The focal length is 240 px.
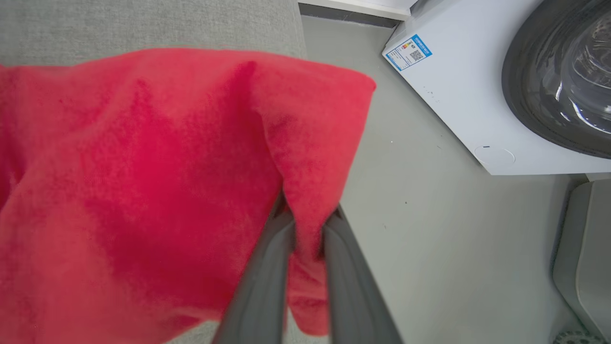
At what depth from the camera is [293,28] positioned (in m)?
0.200

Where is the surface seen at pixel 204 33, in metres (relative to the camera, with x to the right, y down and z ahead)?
(-0.069, -0.096, 0.161)

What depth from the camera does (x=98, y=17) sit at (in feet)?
0.435

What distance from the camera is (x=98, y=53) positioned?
0.131m

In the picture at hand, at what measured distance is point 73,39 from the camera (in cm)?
12.6

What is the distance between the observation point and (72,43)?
0.411 feet

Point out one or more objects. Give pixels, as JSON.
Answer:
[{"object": "washer", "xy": [458, 105]}, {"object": "jersey", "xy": [143, 167]}, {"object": "floor", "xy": [420, 229]}]

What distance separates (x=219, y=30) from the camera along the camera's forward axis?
0.544ft

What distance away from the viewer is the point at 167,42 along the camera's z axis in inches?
5.84

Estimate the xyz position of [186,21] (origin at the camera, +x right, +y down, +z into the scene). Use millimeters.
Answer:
(-80, -101, 156)

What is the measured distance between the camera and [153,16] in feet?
0.480
